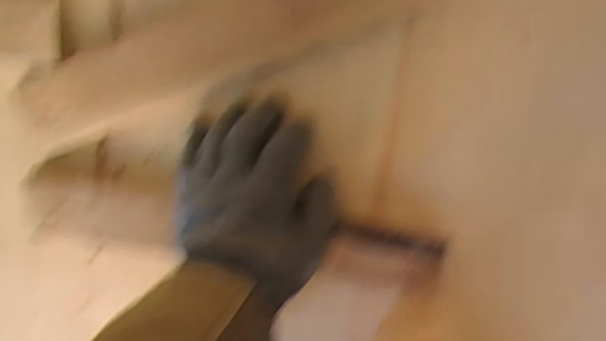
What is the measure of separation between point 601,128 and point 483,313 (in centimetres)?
17.3

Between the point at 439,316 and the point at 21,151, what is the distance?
367 mm

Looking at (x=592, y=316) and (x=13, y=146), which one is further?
(x=13, y=146)

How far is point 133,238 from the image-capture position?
44.4 cm

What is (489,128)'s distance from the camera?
0.371 meters

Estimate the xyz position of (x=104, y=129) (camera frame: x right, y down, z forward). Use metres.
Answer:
(-0.160, -0.032, 0.449)

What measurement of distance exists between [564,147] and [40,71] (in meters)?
0.419

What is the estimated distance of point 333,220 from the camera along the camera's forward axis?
380 millimetres

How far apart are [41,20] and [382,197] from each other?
0.299 m

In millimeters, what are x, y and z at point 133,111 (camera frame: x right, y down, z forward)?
(-133, -46, 434)

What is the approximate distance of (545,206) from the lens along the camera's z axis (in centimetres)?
36.7

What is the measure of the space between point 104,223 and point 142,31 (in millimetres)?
159

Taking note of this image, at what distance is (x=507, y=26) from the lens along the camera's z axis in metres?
0.365

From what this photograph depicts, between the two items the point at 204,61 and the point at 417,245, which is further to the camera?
the point at 204,61

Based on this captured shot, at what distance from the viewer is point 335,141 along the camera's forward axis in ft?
1.276

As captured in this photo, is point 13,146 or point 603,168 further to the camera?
point 13,146

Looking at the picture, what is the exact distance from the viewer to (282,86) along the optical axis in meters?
0.395

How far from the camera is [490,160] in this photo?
37.1 centimetres

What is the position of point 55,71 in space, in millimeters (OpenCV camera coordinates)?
(-189, -76, 435)

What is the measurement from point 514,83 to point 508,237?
0.398 ft

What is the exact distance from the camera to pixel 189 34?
418 millimetres
